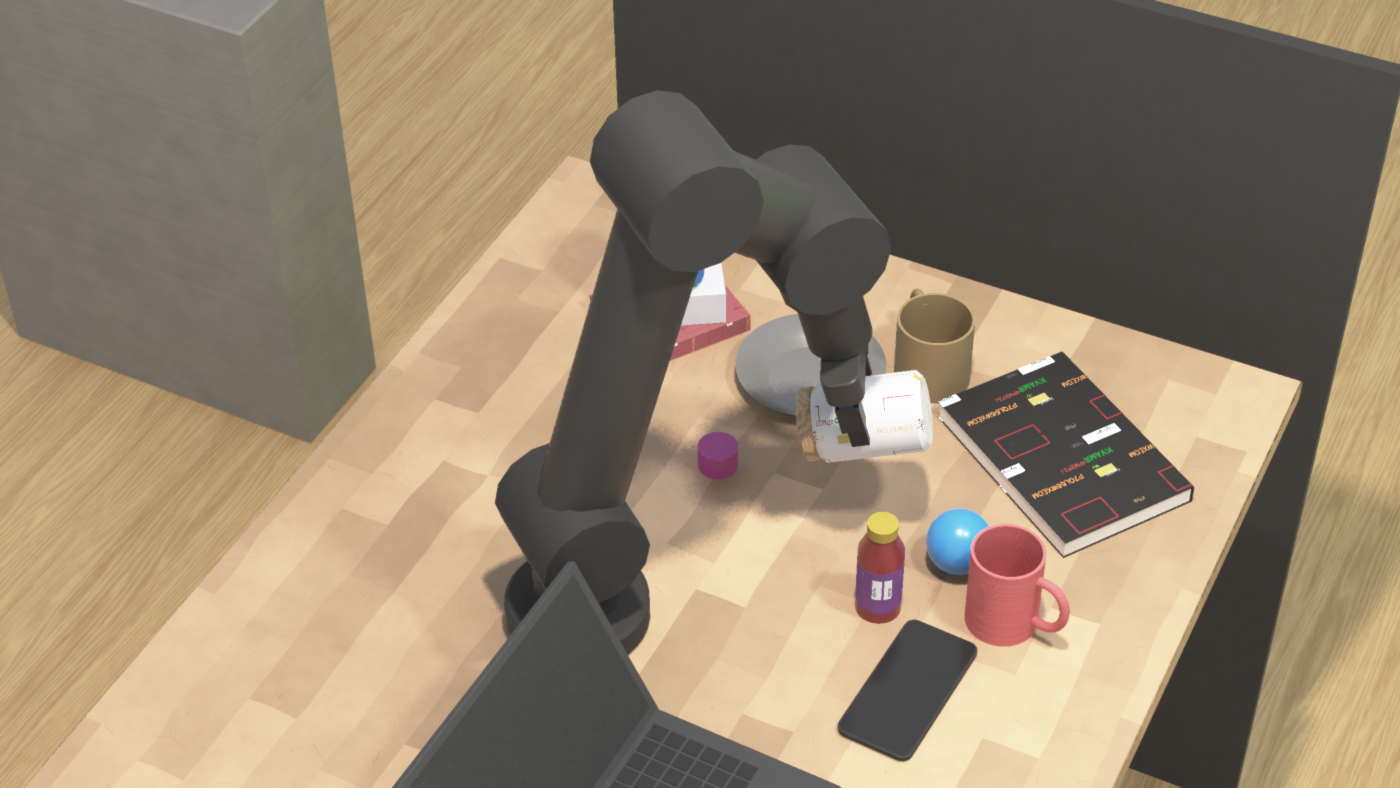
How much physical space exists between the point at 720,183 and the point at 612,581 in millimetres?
455

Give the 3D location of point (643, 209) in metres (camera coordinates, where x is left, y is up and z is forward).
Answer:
(0.047, 0.155, 2.034)

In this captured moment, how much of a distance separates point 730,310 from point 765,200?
1.927 ft

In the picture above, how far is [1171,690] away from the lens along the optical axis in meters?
3.29

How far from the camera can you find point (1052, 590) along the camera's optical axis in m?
2.32

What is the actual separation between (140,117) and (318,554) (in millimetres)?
1320

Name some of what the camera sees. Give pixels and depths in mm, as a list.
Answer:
- cylinder [717,455]: 2528 mm
- book [1064,453]: 2534 mm

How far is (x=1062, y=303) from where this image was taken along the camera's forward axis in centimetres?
293.0

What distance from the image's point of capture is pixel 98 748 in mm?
2298

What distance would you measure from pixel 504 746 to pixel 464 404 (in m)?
0.58

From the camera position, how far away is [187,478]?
3867 mm

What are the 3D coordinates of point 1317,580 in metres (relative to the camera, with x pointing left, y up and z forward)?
(-0.938, -0.283, 3.683)

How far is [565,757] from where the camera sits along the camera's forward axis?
2.21m

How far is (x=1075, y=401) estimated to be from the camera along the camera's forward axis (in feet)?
8.50

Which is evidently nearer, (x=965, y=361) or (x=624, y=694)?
(x=624, y=694)

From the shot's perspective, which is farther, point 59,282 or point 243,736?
point 59,282

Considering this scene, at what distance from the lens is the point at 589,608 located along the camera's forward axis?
2.24m

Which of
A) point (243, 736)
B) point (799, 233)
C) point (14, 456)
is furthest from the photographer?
point (14, 456)
